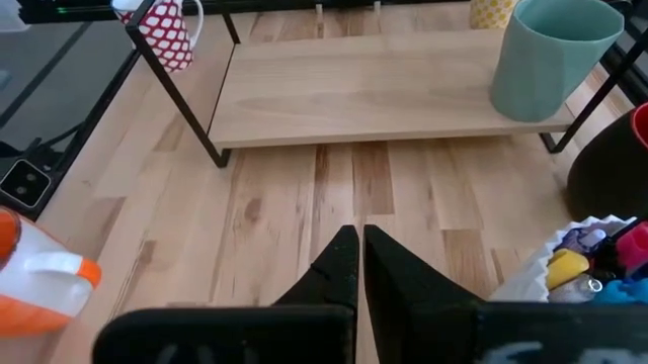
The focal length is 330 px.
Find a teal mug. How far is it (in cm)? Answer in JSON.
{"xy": [577, 29], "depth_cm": 31.8}
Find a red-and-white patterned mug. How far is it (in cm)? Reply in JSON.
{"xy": [163, 25], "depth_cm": 46.3}
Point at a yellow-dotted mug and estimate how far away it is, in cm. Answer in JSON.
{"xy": [487, 16], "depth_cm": 50.8}
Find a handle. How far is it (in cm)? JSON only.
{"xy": [62, 262], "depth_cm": 24.4}
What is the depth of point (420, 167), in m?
0.38
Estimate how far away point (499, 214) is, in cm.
34.0
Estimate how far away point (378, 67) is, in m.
0.43
